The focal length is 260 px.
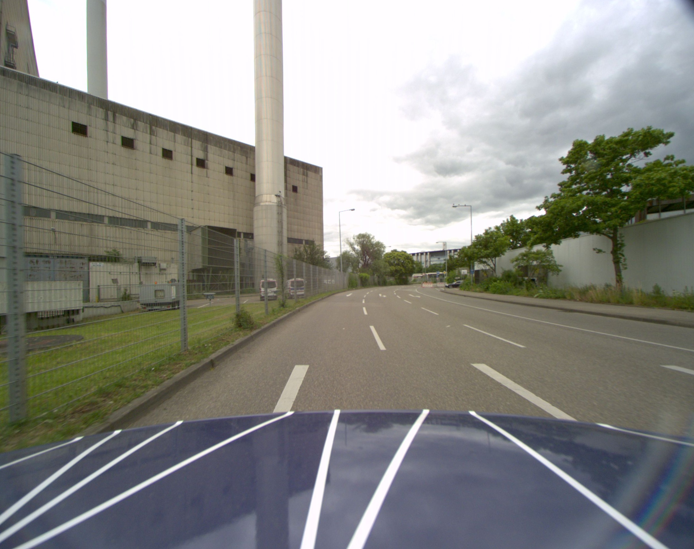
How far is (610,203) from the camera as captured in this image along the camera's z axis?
575 inches

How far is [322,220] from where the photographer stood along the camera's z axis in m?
65.4

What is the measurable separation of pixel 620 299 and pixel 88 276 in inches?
2080

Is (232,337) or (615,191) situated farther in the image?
(615,191)

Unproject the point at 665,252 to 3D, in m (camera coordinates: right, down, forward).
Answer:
(16.96, -1.18, 14.69)

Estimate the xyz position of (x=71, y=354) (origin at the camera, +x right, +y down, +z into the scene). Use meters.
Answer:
(-7.12, 2.07, 6.50)

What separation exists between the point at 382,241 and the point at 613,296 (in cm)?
5848

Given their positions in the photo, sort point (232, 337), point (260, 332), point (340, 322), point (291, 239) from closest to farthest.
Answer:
point (232, 337) → point (260, 332) → point (340, 322) → point (291, 239)

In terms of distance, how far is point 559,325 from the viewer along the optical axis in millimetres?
9613

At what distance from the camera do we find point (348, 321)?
10.1 meters

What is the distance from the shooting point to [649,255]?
15.5 metres

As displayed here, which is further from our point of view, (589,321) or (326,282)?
(326,282)

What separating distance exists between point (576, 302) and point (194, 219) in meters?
50.0

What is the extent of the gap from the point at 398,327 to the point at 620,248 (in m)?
15.3

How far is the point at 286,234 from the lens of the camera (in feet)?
158

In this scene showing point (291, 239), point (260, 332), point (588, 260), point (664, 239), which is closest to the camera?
point (260, 332)

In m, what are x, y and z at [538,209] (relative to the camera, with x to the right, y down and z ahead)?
(12.25, -4.17, 17.46)

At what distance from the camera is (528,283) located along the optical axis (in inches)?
905

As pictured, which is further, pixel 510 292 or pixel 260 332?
pixel 510 292

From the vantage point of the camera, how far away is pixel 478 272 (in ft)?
116

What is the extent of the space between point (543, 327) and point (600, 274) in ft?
47.0

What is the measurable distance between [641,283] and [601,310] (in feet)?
20.7

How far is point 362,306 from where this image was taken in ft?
53.5
